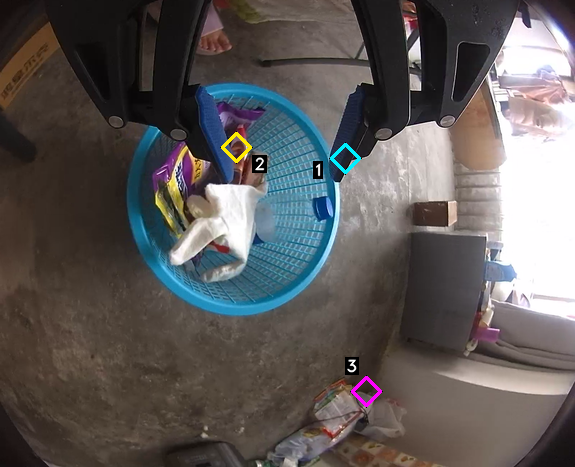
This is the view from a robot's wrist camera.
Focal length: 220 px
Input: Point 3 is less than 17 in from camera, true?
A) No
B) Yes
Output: A)
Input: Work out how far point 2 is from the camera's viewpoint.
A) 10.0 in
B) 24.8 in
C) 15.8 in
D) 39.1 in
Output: A)
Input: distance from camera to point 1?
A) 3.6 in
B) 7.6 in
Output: A)
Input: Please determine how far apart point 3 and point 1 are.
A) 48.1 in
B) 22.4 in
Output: A)
